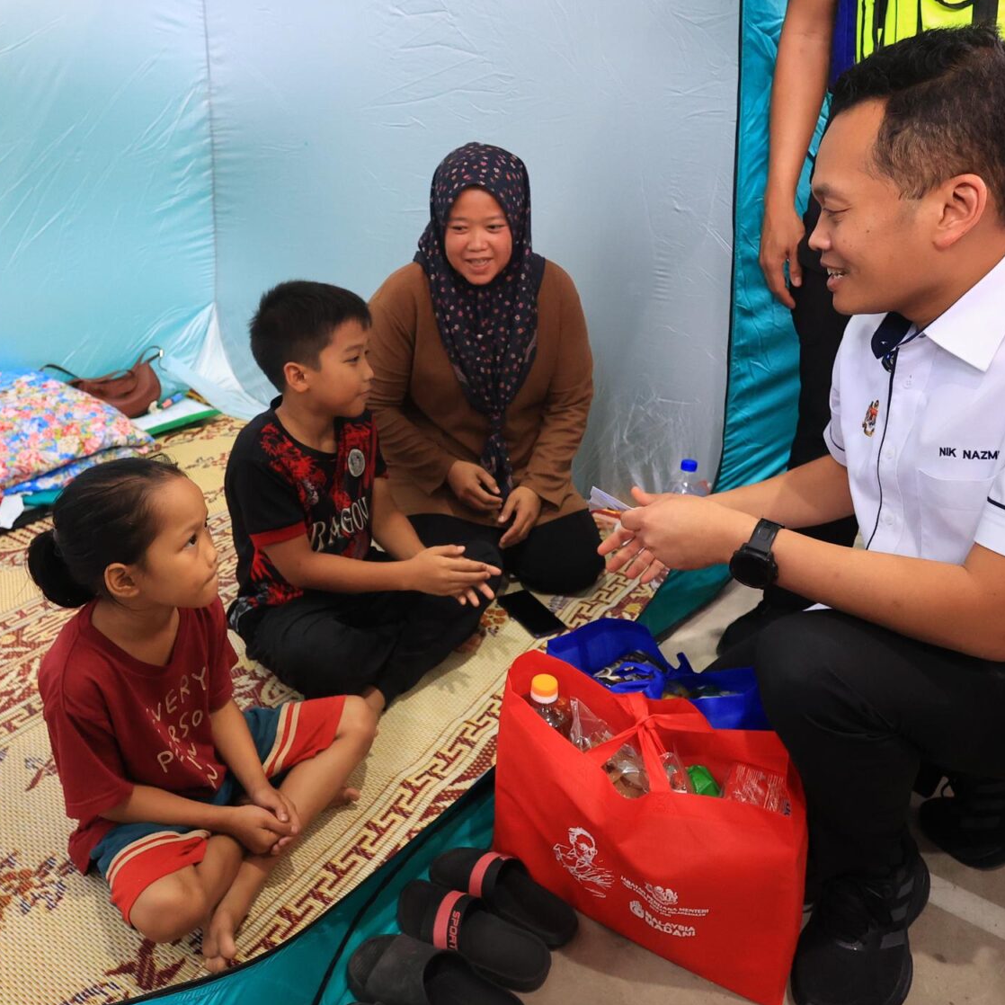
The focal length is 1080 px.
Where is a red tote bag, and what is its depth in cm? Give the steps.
Position in the image: (656, 835)
Edge pixels: (502, 710), (796, 946)
Apparent size = √((796 - 502)² + (946 - 710)²) = 377 px
Real size ≈ 43.0 cm
Depth = focal length · real size / apparent size = 1080 · 43.0 / 377 = 123.2 cm
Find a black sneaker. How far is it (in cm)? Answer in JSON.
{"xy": [859, 947], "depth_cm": 125.4}
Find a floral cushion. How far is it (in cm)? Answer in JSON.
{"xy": [10, 432], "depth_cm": 229.7}
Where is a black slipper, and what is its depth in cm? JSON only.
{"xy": [441, 995], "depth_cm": 121.1}
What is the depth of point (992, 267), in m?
1.110
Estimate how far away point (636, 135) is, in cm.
189.4
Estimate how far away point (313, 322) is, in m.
1.480
